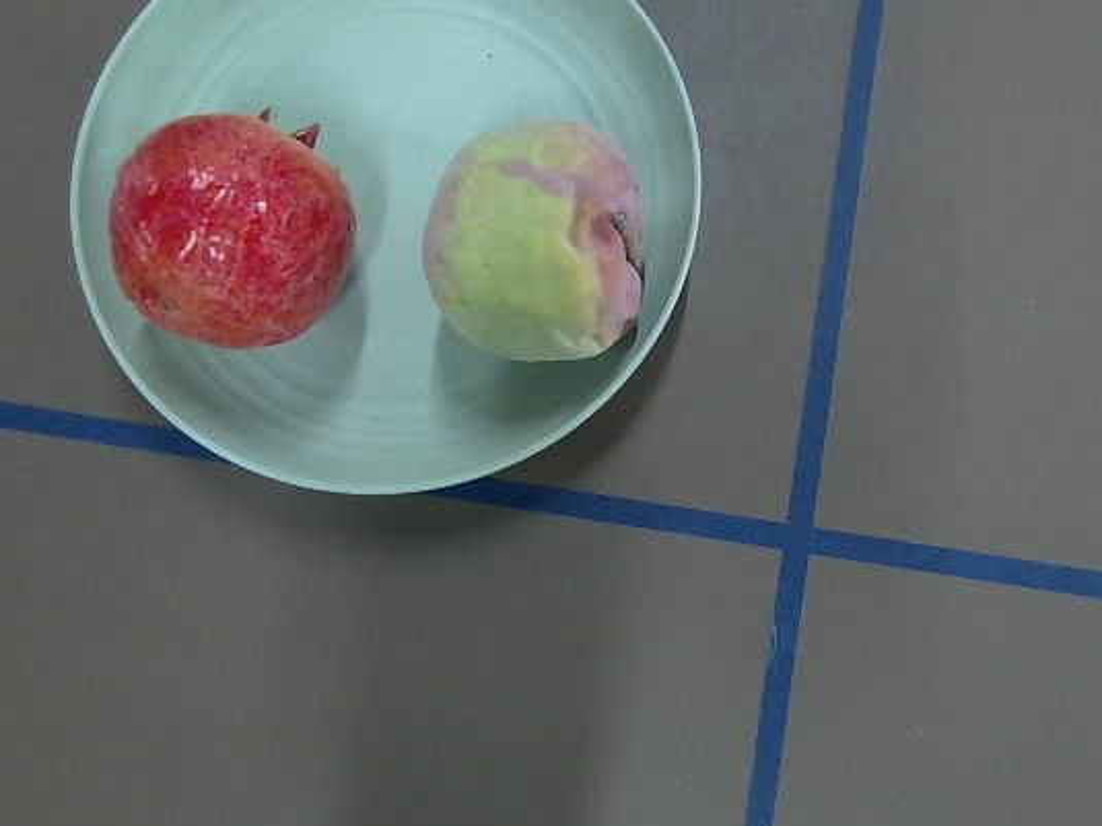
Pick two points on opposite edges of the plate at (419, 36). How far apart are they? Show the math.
Actual size ≈ 22.8 cm
Edge pixels: (71, 205), (699, 205)
Size in pixels = 699 − 71 = 628 px
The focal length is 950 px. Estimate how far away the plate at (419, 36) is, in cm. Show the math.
Distance from the camera = focal length × actual size ÷ size in pixels = 950 × 22.8 ÷ 628 = 34.5 cm
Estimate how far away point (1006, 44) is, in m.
0.387
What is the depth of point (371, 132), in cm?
37.4
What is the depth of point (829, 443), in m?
0.366
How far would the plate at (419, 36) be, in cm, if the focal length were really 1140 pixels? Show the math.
Distance from the camera = focal length × actual size ÷ size in pixels = 1140 × 22.8 ÷ 628 = 41.4 cm
